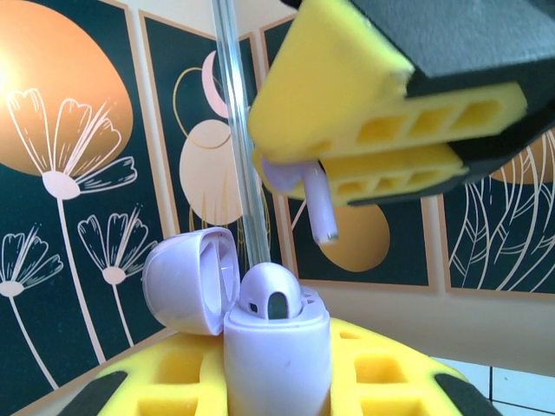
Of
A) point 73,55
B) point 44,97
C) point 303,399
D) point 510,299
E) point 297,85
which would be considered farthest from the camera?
point 510,299

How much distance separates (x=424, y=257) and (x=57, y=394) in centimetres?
68.0

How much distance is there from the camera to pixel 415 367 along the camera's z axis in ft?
0.209

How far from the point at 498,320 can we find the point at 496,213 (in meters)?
0.203

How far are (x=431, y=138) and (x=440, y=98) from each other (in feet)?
0.053

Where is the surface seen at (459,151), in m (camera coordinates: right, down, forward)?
(0.058, -0.018, 0.107)

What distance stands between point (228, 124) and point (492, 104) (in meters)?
0.824

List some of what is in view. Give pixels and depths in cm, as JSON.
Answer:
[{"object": "lilac charging case", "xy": [277, 355], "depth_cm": 5.5}]

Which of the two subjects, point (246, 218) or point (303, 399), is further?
point (246, 218)

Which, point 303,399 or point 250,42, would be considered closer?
point 303,399

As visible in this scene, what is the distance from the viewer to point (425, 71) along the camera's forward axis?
0.065 meters

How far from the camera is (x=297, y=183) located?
9.1 centimetres

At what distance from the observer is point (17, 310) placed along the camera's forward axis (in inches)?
18.45

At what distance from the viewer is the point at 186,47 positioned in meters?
0.759

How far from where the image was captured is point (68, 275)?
52.6cm

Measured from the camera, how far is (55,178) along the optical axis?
0.519 meters

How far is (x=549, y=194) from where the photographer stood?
1.873 feet

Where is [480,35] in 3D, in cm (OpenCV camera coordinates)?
(4.0, -3.4, 6.7)
